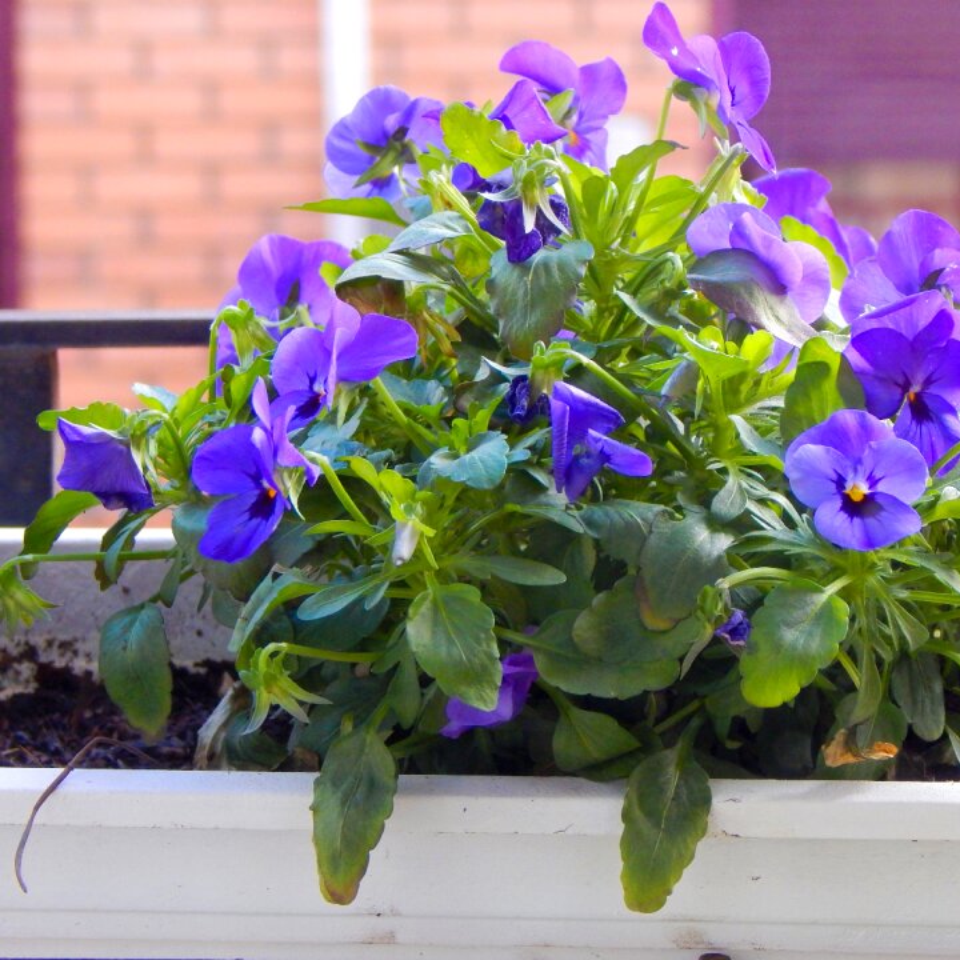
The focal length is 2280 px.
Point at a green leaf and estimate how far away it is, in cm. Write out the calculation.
Location: (351, 810)
Endpoints: (335, 903), (366, 727)
Apparent size = √((366 - 335)² + (903 - 727)²) = 179 px
Physical size ≈ 4.6 cm
Depth = focal length · physical size / apparent size = 2280 · 4.6 / 179 = 58.6 cm
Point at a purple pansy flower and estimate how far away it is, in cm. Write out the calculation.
Location: (246, 482)
Endpoints: (224, 562), (266, 387)
Apparent size = √((266 - 224)² + (562 - 387)²) = 180 px
Physical size ≈ 4.8 cm
Depth = focal length · physical size / apparent size = 2280 · 4.8 / 180 = 60.8 cm
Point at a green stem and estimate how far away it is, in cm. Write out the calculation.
Location: (324, 654)
Endpoints: (264, 647), (378, 659)
Apparent size = √((378 - 264)² + (659 - 647)²) = 115 px
Physical size ≈ 3.1 cm
Depth = focal length · physical size / apparent size = 2280 · 3.1 / 115 = 61.5 cm
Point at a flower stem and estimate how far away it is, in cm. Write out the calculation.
Location: (642, 408)
Endpoints: (571, 350), (702, 460)
Apparent size = √((702 - 571)² + (460 - 350)²) = 171 px
Physical size ≈ 4.8 cm
Depth = focal length · physical size / apparent size = 2280 · 4.8 / 171 = 64.0 cm
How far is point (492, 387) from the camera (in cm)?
65.2
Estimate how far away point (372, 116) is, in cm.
74.2
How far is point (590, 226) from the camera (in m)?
0.66
